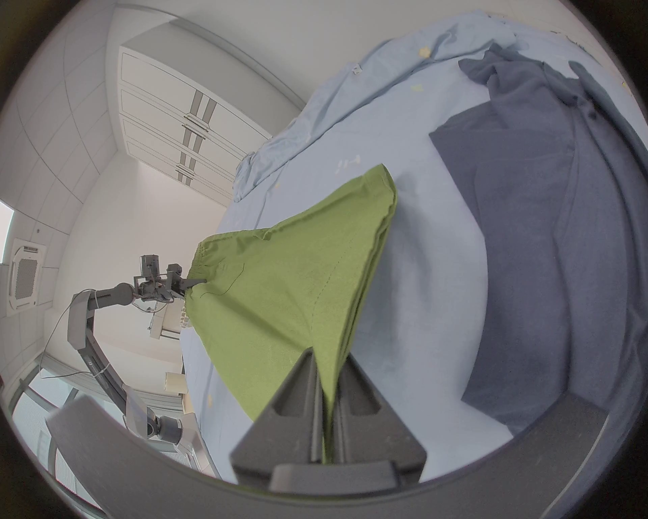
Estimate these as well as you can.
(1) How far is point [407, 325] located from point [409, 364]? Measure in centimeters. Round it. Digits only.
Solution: 3
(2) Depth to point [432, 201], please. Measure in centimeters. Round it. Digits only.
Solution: 15
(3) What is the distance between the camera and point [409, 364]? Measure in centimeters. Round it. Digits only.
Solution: 11
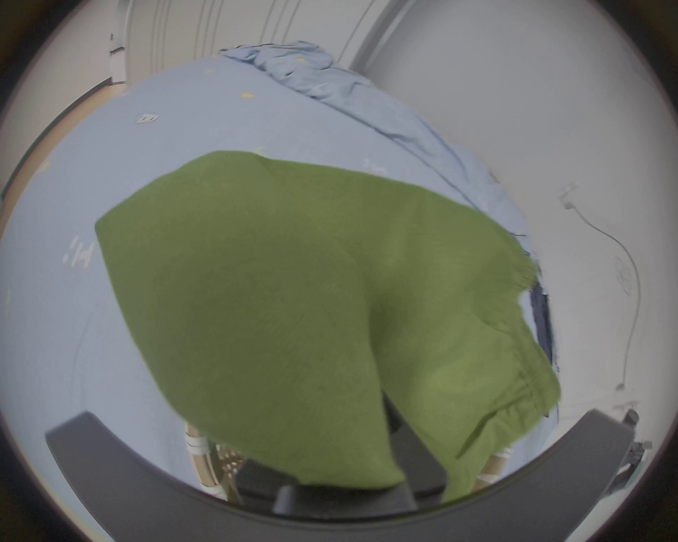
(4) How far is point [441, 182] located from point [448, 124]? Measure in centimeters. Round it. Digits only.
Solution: 121
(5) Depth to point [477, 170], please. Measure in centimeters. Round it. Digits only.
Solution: 57
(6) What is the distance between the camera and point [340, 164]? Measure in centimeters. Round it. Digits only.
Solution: 26
